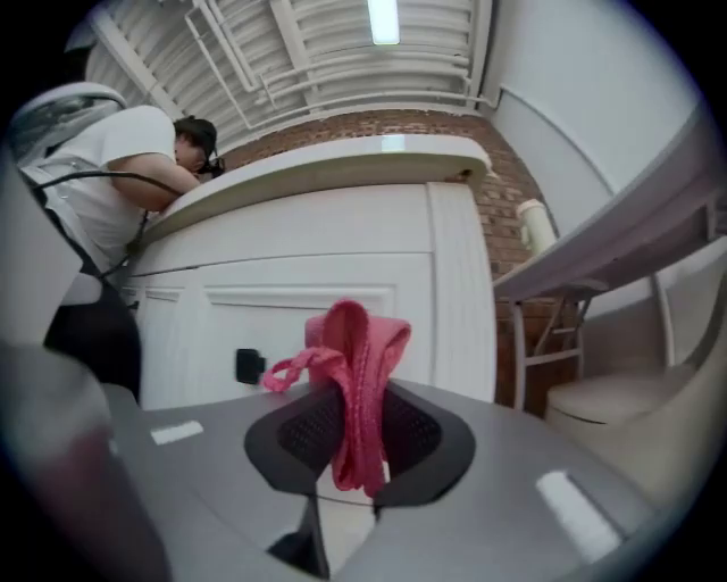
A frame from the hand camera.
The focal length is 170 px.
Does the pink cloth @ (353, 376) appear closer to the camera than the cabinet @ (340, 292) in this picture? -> Yep
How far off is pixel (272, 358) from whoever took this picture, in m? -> 0.137 m
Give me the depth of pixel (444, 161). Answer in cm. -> 14.4 cm
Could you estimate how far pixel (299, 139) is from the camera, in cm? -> 112.2 cm
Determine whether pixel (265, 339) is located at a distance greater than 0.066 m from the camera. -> Yep
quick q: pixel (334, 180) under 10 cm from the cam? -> Nope
